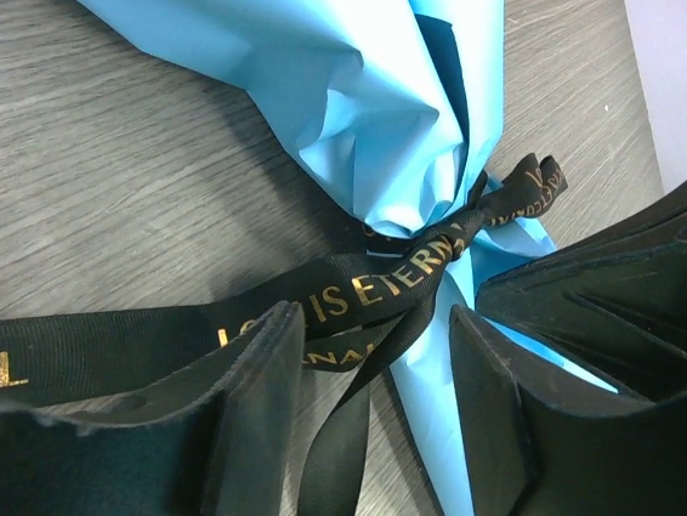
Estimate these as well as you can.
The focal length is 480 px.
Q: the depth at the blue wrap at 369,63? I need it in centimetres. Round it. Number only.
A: 11
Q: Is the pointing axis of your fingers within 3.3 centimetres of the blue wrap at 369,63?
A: No
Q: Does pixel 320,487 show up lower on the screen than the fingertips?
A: Yes
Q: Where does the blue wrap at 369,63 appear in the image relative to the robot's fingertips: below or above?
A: Above
